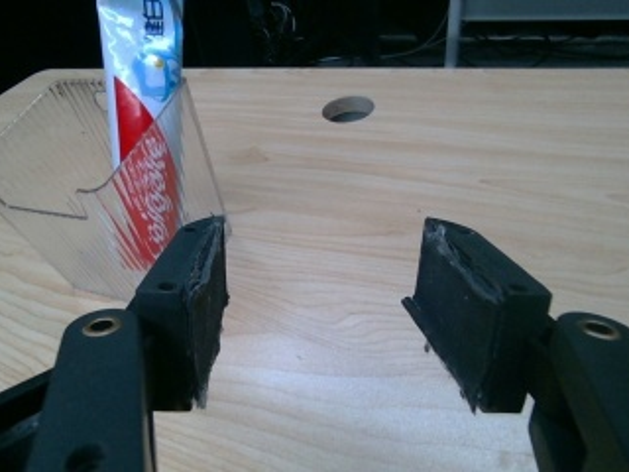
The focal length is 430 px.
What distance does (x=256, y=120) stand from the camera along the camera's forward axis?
42.1cm

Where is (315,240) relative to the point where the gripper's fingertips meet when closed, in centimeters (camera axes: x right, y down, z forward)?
(-0.2, -0.3, 18.0)

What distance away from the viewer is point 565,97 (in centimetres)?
36.6

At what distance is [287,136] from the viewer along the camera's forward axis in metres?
0.392

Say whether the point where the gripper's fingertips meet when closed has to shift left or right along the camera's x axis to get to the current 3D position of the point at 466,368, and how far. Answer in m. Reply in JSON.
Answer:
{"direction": "right", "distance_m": 0.027}

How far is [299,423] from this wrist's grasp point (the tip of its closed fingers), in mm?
128

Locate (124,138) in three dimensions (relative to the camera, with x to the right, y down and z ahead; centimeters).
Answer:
(-10.5, -5.4, 23.0)

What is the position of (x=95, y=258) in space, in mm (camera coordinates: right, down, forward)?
(-129, 13, 244)

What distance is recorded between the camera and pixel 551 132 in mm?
335

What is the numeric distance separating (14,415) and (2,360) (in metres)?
0.259

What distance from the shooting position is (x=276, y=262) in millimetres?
284

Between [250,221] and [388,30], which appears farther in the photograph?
[388,30]

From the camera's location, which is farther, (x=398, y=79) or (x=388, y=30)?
(x=388, y=30)

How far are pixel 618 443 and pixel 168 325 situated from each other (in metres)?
0.062

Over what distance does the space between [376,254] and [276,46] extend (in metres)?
1.591

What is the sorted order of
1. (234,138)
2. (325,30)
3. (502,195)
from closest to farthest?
(502,195), (234,138), (325,30)

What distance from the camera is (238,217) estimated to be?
1.058 ft

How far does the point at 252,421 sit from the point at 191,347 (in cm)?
15.9

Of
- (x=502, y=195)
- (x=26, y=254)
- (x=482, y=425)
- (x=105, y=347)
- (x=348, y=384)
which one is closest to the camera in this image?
(x=105, y=347)

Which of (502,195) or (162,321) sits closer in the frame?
(162,321)

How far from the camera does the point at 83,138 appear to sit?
0.953 ft

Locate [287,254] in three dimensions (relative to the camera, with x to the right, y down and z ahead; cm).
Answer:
(-1.8, 1.3, 28.7)

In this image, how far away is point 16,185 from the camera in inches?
9.90

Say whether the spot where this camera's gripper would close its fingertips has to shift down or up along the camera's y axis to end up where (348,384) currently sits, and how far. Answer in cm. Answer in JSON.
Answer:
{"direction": "down", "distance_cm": 6.9}

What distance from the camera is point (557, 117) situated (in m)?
0.347

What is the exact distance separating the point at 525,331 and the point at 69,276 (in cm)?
29.1

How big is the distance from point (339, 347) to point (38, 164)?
22.3 cm
